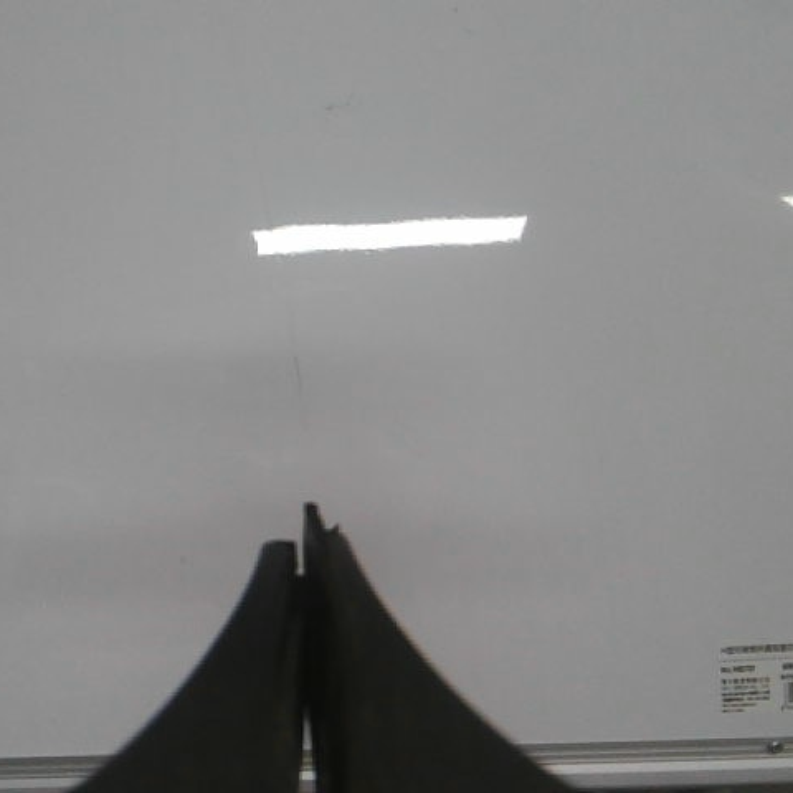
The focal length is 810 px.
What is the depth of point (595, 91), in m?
0.292
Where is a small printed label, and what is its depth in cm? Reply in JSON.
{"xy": [777, 674], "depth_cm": 29.3}
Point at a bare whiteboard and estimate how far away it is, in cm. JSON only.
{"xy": [20, 415], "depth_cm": 30.5}
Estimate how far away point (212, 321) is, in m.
0.301
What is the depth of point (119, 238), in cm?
30.3
